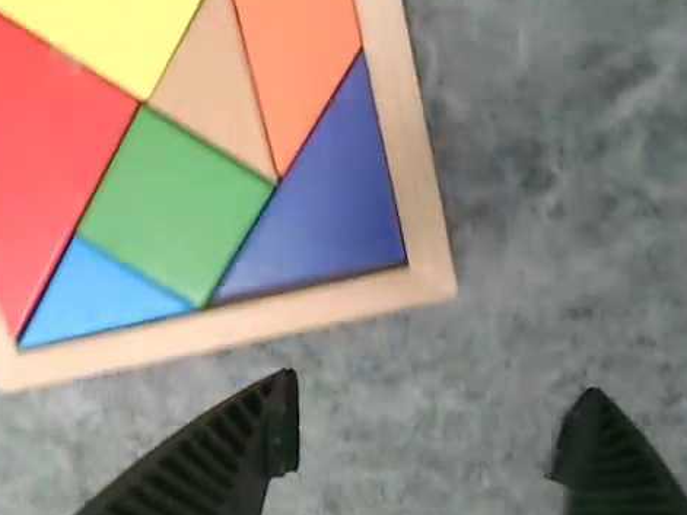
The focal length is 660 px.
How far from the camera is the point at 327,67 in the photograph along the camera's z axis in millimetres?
162

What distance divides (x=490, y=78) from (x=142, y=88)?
8.6cm

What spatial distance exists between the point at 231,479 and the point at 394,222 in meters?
0.09

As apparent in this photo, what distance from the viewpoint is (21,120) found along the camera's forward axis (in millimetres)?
168

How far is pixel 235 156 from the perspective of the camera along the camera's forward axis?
0.547 ft

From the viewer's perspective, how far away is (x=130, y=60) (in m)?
0.16

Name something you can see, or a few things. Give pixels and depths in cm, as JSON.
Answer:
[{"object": "dark blue triangle", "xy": [323, 213], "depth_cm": 16.9}, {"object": "small light-blue triangle", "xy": [96, 302], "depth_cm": 17.6}, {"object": "orange parallelogram", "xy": [296, 37], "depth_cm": 16.0}, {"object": "green square", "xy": [172, 204], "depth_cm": 17.0}, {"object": "small plain-wood triangle", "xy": [215, 89], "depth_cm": 16.4}]

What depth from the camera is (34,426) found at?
0.19 m

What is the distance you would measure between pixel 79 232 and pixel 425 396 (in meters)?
0.10

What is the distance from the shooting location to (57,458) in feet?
0.62

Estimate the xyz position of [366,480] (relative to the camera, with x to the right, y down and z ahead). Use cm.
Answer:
(0.7, 6.4, 18.7)

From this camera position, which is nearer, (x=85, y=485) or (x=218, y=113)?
(x=218, y=113)

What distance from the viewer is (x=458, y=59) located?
6.50 inches

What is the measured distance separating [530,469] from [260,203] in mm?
104

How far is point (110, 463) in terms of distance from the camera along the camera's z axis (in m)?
0.19

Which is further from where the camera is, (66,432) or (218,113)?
(66,432)

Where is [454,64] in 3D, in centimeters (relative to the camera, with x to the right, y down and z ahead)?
(2.7, -4.7, 16.5)
